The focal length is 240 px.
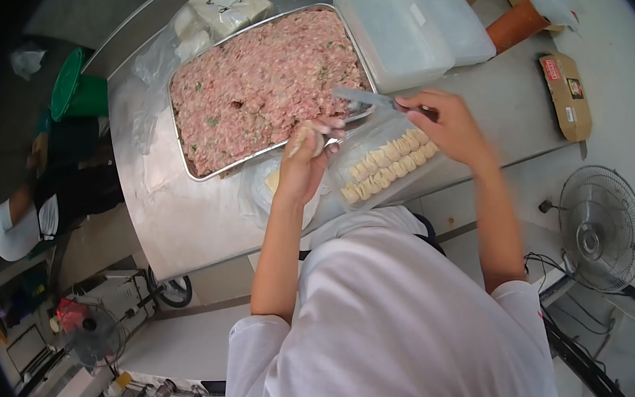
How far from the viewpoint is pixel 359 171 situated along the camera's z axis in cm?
54.0

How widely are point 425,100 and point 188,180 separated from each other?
0.604m

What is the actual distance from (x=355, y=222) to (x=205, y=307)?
1590 millimetres

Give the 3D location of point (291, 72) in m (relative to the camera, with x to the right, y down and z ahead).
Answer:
(-0.058, -0.267, 0.450)

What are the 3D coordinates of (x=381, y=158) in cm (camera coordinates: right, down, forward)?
(14.8, -9.4, 53.6)

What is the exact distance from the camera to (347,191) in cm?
55.5

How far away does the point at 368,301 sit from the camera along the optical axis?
0.271 metres

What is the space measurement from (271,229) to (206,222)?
1.121 feet

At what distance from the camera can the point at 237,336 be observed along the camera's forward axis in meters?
0.327

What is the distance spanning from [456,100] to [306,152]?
0.218m

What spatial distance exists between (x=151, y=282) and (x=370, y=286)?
2.061 meters

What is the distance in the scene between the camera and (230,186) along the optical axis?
598 mm

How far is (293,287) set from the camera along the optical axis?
401 millimetres

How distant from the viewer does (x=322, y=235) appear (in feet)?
1.705

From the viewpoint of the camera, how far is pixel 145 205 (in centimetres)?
61.3

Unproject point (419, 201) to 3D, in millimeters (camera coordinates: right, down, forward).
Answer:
(635, 12, 1385)

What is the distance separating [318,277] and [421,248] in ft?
0.586

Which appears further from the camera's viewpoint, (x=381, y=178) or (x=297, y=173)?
(x=381, y=178)

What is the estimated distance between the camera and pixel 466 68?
48.9cm
